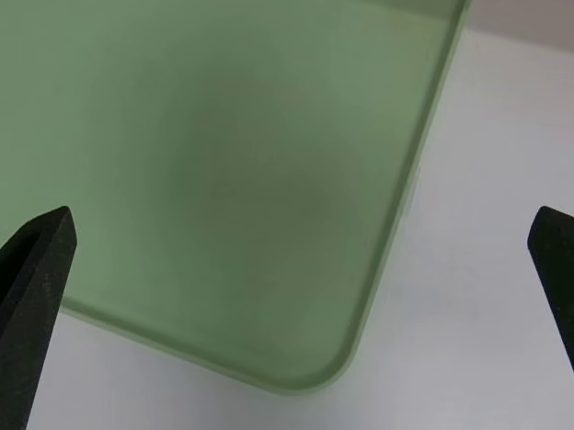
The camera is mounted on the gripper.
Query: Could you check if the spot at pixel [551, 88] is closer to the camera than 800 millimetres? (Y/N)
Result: Y
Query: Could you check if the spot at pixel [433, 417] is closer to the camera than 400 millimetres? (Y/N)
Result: Y
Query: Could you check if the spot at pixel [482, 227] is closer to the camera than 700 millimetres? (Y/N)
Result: Y
